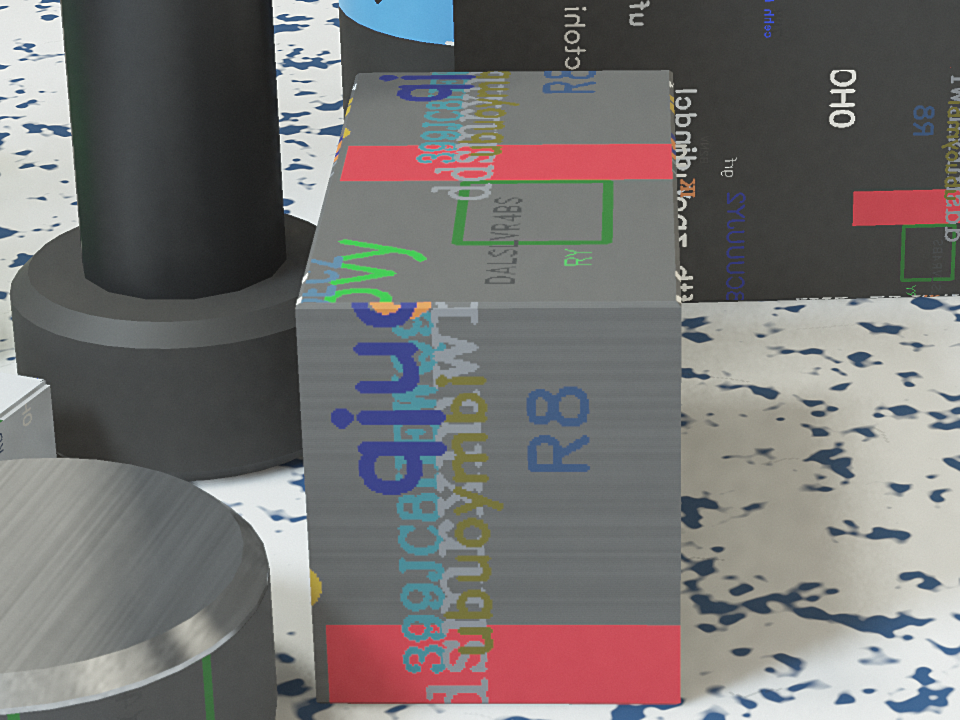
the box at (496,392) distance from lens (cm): 50.2
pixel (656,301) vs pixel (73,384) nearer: pixel (656,301)
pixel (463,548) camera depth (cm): 51.4
